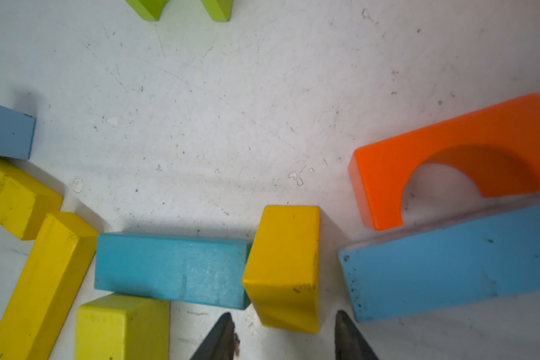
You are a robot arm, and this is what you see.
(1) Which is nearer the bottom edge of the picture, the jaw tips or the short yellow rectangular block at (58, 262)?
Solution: The jaw tips are closer to the bottom edge than the short yellow rectangular block at (58, 262).
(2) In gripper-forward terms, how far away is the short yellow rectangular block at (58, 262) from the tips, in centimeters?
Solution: 3.6 cm in the pointing direction.
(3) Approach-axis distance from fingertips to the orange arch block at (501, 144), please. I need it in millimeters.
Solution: The orange arch block at (501, 144) is 10 mm ahead.
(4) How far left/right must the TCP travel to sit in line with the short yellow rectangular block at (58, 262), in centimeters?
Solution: Around 13.1 cm to the left.
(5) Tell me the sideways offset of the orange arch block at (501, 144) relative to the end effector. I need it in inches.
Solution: Approximately 2.8 in to the right.
